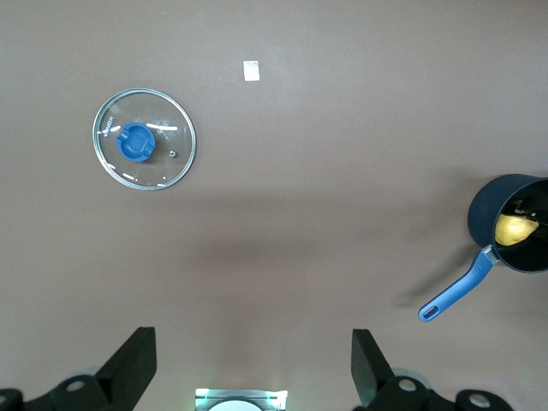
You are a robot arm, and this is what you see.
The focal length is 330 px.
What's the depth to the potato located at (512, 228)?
about 60.8cm
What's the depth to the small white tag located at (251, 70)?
about 54.8cm
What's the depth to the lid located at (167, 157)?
about 57.5cm
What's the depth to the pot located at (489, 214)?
about 57.2cm
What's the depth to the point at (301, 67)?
about 55.1cm
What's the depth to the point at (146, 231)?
about 60.8cm
